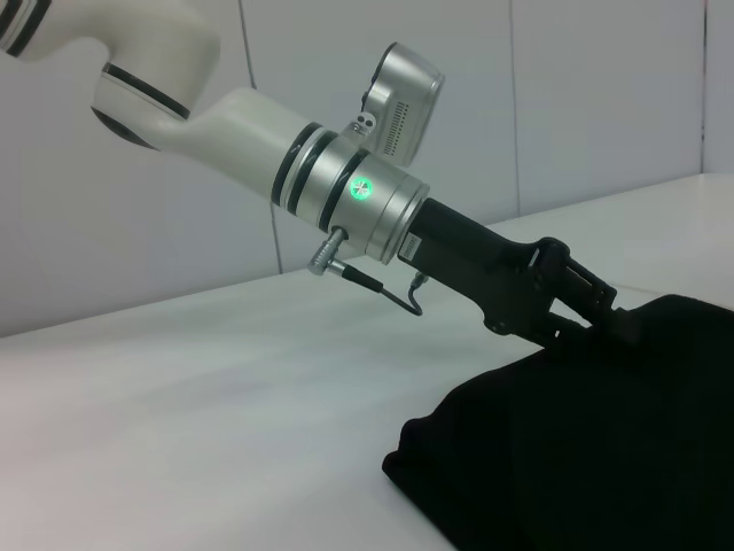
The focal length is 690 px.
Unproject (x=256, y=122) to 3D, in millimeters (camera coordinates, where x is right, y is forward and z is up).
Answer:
(-78, 462, 102)

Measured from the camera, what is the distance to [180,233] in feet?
2.730

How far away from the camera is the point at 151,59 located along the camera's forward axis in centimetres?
47.0

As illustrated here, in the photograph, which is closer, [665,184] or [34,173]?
[34,173]

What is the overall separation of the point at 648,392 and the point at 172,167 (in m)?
0.589

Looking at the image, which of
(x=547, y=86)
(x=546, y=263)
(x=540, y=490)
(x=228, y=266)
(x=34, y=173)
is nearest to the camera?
(x=540, y=490)

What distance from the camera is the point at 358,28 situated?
884mm

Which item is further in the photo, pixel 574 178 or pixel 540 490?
pixel 574 178

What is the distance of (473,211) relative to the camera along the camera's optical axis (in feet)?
3.396

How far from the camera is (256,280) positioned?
0.870 meters

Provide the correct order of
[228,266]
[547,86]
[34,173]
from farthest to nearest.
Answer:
[547,86], [228,266], [34,173]

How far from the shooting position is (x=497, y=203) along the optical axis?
41.47 inches

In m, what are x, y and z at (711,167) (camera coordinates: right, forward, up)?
(0.593, 1.233, 0.193)

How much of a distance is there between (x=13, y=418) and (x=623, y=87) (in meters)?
0.981

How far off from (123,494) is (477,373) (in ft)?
0.838

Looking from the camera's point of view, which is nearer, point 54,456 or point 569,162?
point 54,456

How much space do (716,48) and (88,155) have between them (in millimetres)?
998

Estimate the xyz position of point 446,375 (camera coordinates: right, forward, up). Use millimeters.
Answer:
(55, 525, -75)

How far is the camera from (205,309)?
770 mm

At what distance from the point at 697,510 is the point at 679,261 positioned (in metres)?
0.460

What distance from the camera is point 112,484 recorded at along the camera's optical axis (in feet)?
1.400

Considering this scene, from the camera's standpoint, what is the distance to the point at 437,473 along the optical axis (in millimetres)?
388
